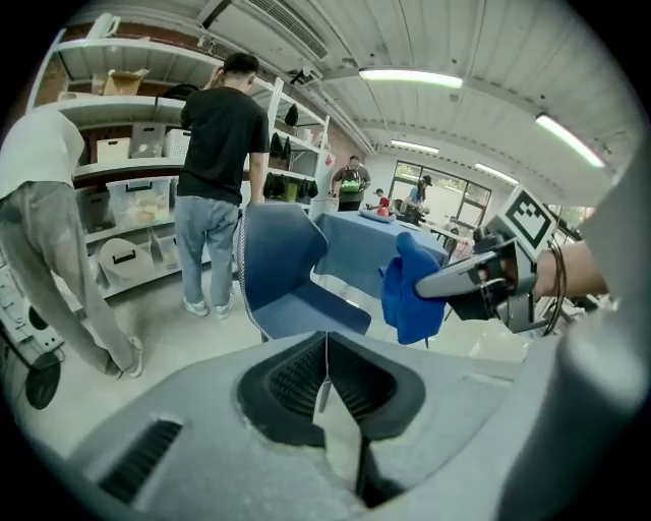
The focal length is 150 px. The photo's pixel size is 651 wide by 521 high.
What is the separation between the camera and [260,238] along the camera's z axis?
0.460m

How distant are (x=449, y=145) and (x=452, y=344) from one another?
405.6 cm

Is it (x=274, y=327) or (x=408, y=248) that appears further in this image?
(x=274, y=327)

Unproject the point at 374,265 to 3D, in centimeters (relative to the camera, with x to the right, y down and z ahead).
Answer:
(24.1, 2.4, 74.5)

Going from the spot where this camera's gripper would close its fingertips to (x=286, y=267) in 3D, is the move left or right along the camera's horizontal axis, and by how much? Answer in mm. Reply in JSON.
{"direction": "left", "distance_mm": 160}

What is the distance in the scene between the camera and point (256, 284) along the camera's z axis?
489 millimetres

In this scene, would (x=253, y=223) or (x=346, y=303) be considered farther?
(x=346, y=303)

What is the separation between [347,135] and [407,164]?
6.688ft

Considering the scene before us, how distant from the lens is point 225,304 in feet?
3.046

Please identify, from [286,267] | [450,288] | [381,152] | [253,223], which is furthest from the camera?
[381,152]

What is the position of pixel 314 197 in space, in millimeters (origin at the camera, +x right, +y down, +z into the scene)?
(-190, -1017, 2395)

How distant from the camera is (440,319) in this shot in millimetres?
163

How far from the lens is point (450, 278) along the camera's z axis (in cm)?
14.1

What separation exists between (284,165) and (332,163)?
85.1 cm

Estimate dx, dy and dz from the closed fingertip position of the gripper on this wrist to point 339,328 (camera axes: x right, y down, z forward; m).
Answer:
(0.041, 0.207, 0.447)

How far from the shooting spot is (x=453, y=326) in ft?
4.171

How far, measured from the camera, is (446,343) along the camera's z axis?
107.5 cm

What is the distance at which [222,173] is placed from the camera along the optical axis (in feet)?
1.864

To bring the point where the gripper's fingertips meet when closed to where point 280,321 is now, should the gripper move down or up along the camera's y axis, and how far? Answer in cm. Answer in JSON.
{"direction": "down", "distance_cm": 16.3}

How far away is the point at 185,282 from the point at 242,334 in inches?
19.10

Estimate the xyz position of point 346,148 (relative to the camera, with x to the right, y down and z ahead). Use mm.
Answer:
(529, -3000, 3554)

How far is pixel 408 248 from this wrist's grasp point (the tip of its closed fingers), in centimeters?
13.0

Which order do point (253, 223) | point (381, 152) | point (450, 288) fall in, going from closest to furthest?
point (450, 288) < point (253, 223) < point (381, 152)

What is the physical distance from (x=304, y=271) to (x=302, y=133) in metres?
2.068

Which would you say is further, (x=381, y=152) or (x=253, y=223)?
(x=381, y=152)

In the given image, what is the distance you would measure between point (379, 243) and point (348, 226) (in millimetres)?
175

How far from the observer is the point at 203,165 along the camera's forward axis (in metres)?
0.504
